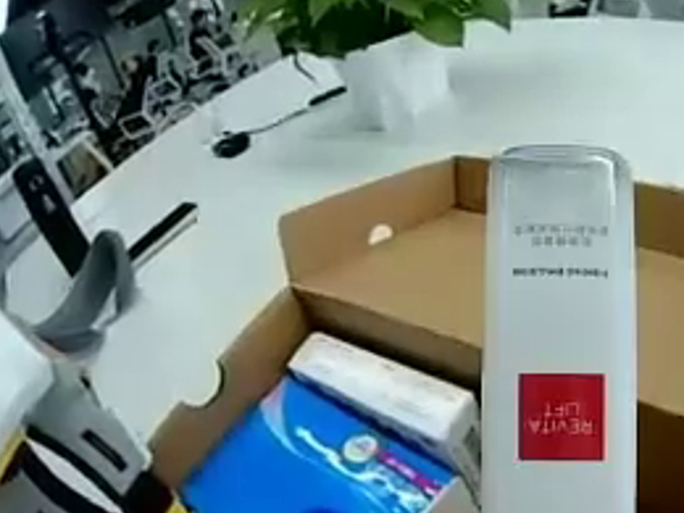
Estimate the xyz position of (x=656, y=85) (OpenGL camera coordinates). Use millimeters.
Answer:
(372, 239, -606)

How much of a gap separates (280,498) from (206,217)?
595 millimetres

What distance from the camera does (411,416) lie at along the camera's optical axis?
0.236 metres

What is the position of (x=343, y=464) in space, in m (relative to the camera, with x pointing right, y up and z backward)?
(-0.002, -0.092, -0.240)

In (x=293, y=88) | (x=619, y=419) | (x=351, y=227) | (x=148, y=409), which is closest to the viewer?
(x=619, y=419)

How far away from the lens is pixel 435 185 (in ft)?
1.256

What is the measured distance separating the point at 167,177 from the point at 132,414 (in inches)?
28.71

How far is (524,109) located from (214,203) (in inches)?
17.82

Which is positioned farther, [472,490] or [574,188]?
[472,490]

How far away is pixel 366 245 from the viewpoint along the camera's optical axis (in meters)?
0.351

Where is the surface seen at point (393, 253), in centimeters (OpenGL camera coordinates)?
(3.1, 0.1, -33.5)

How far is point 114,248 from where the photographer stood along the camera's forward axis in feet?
2.190

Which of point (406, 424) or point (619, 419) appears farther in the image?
point (406, 424)

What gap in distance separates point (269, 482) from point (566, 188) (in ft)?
0.694

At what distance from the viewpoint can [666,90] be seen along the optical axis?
1.909ft

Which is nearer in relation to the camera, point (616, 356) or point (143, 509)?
point (616, 356)

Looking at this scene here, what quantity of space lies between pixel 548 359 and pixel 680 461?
0.121 m

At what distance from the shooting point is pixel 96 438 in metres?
0.237

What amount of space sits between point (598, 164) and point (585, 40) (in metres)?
0.912

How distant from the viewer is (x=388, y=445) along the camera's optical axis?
9.42 inches

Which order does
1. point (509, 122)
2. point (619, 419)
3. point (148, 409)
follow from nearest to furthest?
1. point (619, 419)
2. point (148, 409)
3. point (509, 122)

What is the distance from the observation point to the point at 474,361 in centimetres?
22.0

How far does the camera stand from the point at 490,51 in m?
0.953
